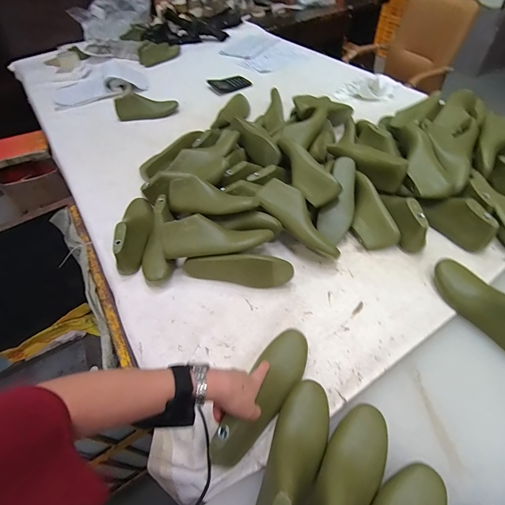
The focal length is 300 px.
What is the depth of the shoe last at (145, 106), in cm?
120.4
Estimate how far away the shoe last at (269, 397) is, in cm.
51.5
